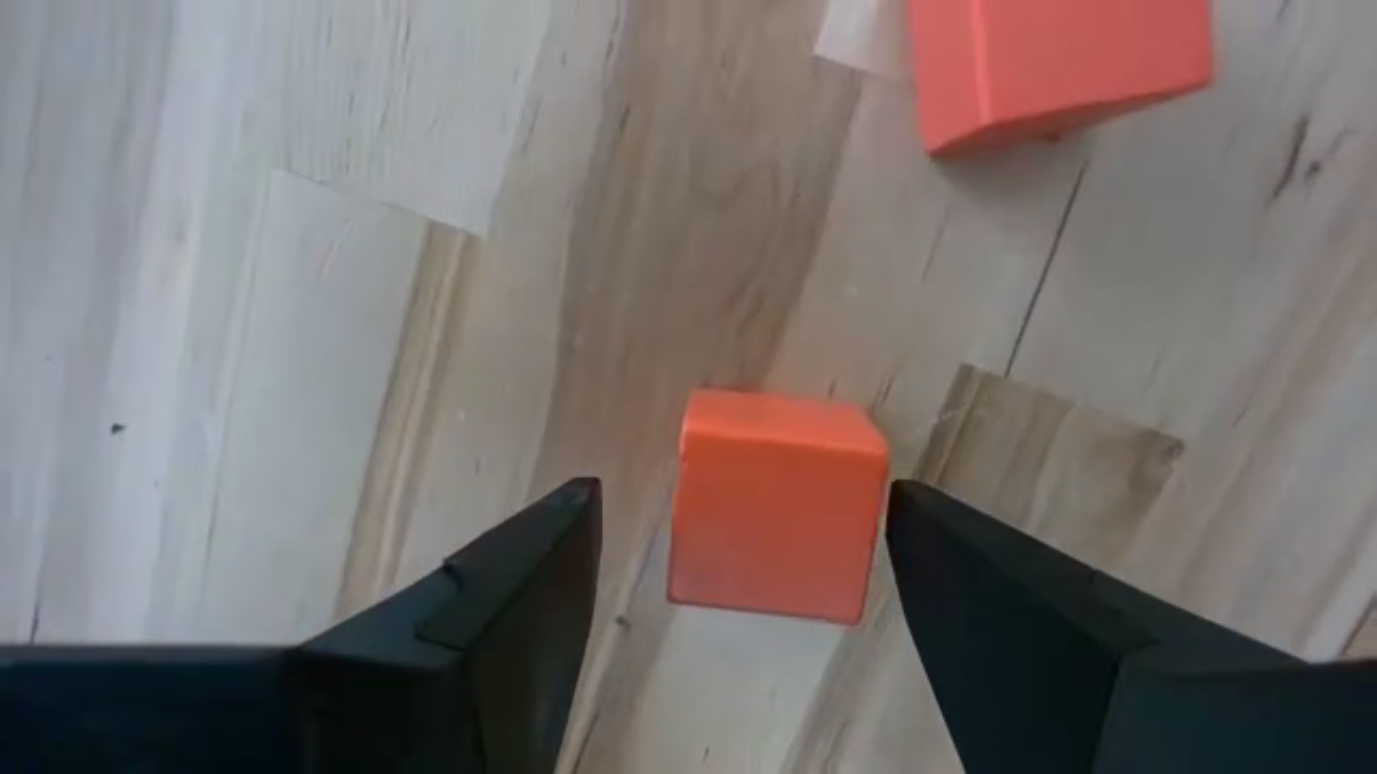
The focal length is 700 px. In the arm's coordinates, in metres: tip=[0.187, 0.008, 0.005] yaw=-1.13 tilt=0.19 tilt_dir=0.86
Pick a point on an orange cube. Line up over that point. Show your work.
Orange cube: at (777, 502)
Spot straight below the gripper: (757, 515)
Error right in the image ~ 0.002 m
Error up in the image ~ 0.005 m
Image right, in the arm's axes = (cos(yaw), sin(yaw)) = (cos(-1.13), sin(-1.13)) = (0.427, -0.904)
Image up, in the arm's axes = (-sin(yaw), cos(yaw)) = (0.904, 0.427)
Move = error right * image right + error up * image up = 0.002 * (0.427, -0.904) + 0.005 * (0.904, 0.427) = (0.005, 0.000) m
Goal = tip + move = (0.187, 0.008) + (0.005, 0.000) = (0.192, 0.008) m
Distance to move = sqrt(0.005**2 + 0.000**2) = 0.005 m
Lined up already (within 0.02 m)? 0.005 < 0.02, so yes
